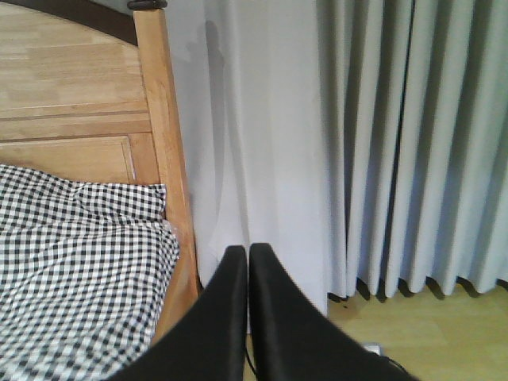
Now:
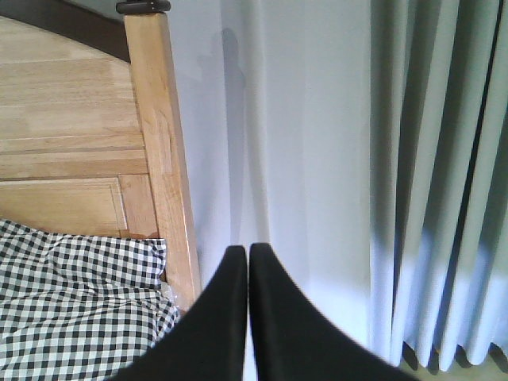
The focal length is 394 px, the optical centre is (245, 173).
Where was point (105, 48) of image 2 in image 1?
[118, 35]
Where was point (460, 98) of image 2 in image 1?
[389, 74]
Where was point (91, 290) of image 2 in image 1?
[109, 220]
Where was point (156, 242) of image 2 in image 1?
[158, 187]
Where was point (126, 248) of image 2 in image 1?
[135, 191]
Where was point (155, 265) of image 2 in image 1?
[157, 204]
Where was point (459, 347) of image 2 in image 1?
[401, 280]
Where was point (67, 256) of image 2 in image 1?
[89, 197]
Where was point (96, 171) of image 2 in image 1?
[111, 131]
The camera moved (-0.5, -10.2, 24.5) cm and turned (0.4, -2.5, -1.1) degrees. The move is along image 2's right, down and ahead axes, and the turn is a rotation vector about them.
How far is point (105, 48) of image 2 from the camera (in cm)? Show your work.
Match in image 1: (118, 35)
Lens distortion: small
Corrected for the turn = (118, 35) rotated by (-0.4, 2.5, 1.1) degrees = (140, 38)
Shift in x = 140 − 105 = 35 px
Pixels from centre = 140 − 245 = -105 px
Depth = (focal length × move right − pixels from centre × move ahead) / shift = (394 × (-0.5) − (-105) × 24.5) / 35 = (-197 − (-2572.5)) / 35 = 2375.5 / 35 = 67.9 cm
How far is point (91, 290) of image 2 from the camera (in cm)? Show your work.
Match in image 1: (109, 220)
Lens distortion: small
Corrected for the turn = (109, 220) rotated by (-0.4, 2.5, 1.1) degrees = (127, 220)
Shift in y = 220 − 290 = -70 px
Pixels from centre = 220 − 173 = 47 px
Depth = (focal length × move down − pixels from centre × move ahead) / shift = (394 × (-10.2) − 47 × 24.5) / (-70) = (-4018.8 − 1151.5) / (-70) = -5170.3 / (-70) = 73.9 cm
